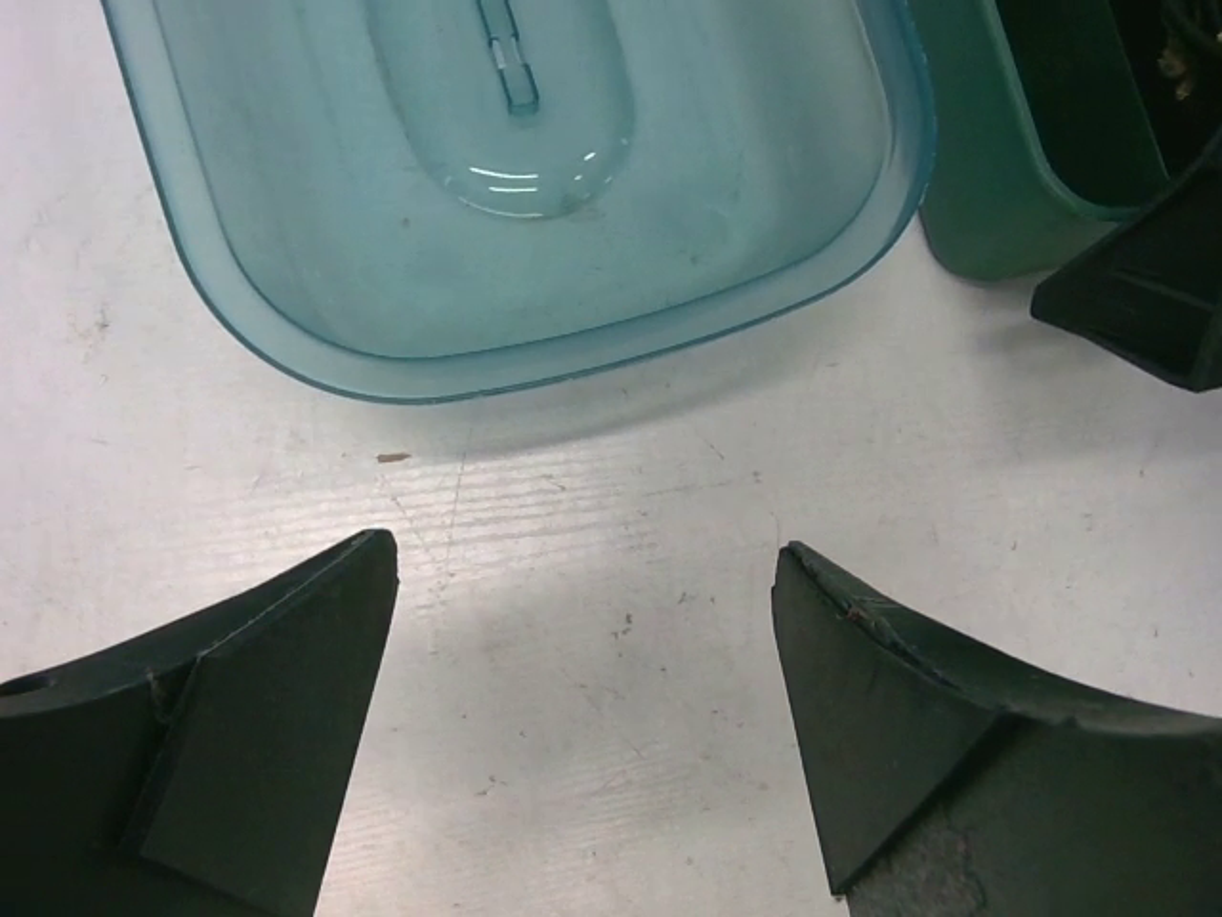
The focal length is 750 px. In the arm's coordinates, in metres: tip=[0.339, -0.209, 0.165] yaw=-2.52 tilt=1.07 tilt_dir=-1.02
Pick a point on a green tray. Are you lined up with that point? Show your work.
Green tray: at (1062, 190)
Where the gripper would land, going straight down: (551, 579)
Offset right in the picture ≈ 0.161 m
Offset up in the picture ≈ 0.126 m
Picture right, in the arm's axes = (cos(yaw), sin(yaw)) = (cos(-2.52), sin(-2.52)) = (-0.813, -0.582)
Picture up, in the arm's axes = (-sin(yaw), cos(yaw)) = (0.582, -0.813)
Move = offset right · picture right + offset up · picture up = 0.161 · (-0.813, -0.582) + 0.126 · (0.582, -0.813) = (-0.058, -0.196) m
Goal = tip + move = (0.339, -0.209) + (-0.058, -0.196) = (0.281, -0.405) m
Length of the move = √((-0.058)² + (-0.196)²) = 0.204 m
Lined up (within 0.02 m)? 0.204 ≥ 0.02, so no
